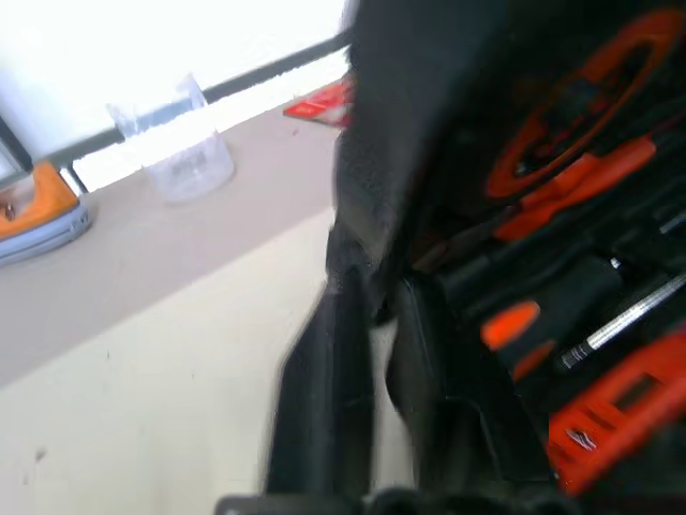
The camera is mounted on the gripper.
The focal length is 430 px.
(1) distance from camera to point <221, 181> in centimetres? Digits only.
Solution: 40.3
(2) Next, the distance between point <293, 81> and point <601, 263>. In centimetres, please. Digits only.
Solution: 75.2
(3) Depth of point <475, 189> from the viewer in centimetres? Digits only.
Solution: 7.5
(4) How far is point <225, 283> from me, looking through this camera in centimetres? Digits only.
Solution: 26.0
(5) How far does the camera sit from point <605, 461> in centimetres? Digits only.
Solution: 9.9
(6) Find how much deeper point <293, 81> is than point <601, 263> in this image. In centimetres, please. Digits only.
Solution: 65.2
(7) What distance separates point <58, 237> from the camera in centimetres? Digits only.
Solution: 39.5
